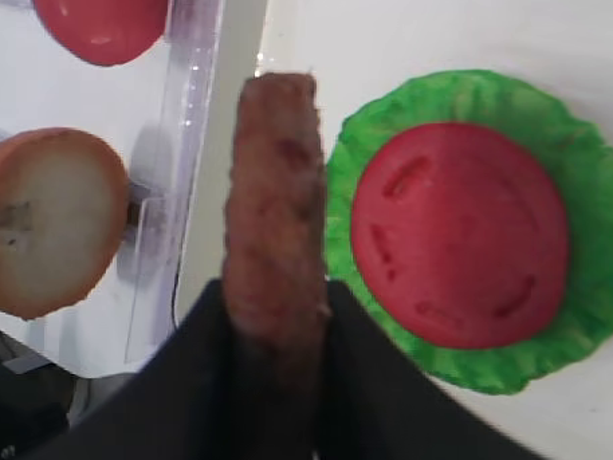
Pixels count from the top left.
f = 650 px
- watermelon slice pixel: no watermelon slice in view
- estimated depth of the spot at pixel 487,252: 0.237 meters
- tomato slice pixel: 460,234
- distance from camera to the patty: 0.102 meters
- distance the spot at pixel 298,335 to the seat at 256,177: can't see any seat
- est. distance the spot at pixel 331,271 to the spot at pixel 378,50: 0.097 meters
